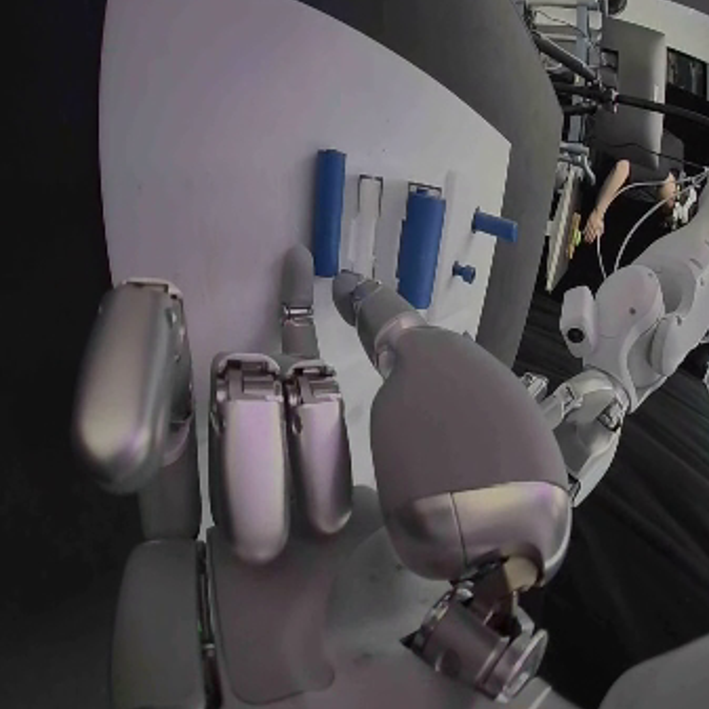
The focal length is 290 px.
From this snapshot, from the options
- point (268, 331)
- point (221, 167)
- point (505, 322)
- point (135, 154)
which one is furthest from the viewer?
point (505, 322)

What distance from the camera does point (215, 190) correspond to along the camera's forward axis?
98mm

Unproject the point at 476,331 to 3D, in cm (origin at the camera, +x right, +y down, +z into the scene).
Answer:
(16.5, -2.3, 36.2)

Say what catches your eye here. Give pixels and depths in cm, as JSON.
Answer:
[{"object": "wide blue block", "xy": [423, 242], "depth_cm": 15.9}, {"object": "narrow blue bar", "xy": [329, 209], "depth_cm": 12.8}]

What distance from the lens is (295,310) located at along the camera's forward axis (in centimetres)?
13.1

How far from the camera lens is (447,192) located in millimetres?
210

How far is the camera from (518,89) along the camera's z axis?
0.27 m

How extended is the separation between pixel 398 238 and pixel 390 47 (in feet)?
0.33

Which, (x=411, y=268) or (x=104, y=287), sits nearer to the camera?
(x=104, y=287)

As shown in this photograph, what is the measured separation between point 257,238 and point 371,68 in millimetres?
101

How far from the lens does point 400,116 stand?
15.1cm

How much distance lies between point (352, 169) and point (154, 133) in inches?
3.96

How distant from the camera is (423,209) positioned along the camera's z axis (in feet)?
0.50

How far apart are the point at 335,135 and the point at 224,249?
0.241ft

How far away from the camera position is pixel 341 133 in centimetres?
12.9

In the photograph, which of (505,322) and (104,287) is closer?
(104,287)

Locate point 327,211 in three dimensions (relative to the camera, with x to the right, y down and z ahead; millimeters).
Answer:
(-13, -55, 129)

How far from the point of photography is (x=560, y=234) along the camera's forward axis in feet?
3.58
